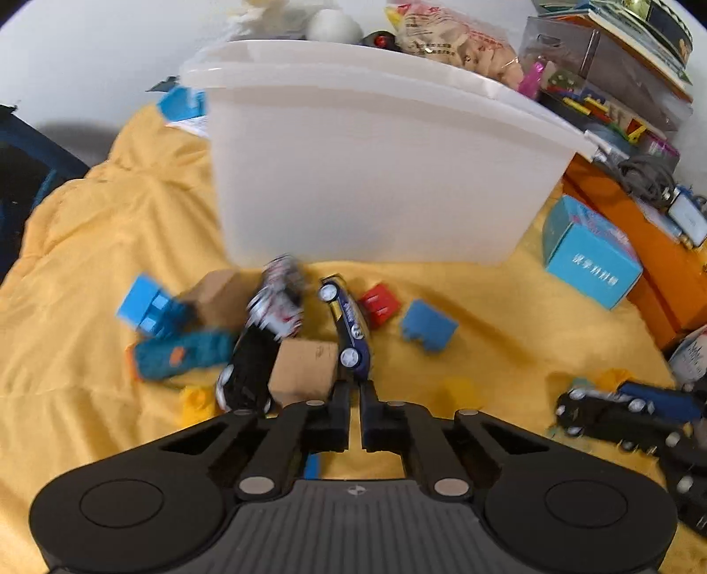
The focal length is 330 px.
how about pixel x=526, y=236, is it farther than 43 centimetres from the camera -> no
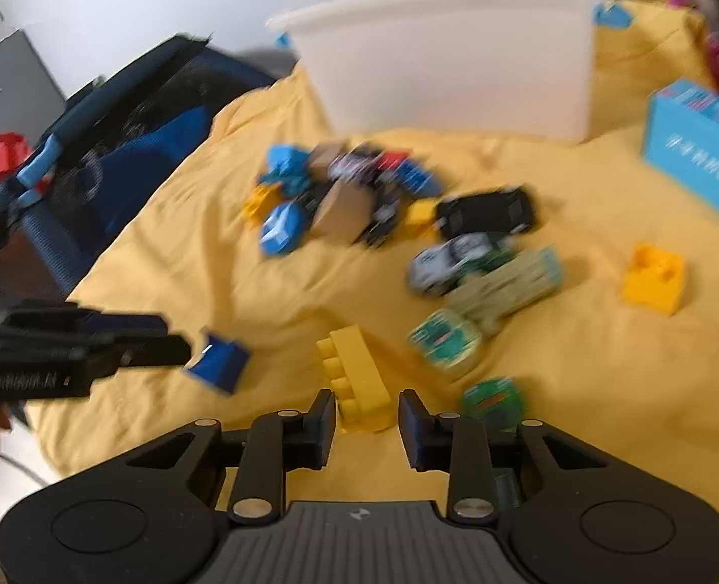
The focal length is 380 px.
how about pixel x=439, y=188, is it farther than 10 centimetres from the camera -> yes
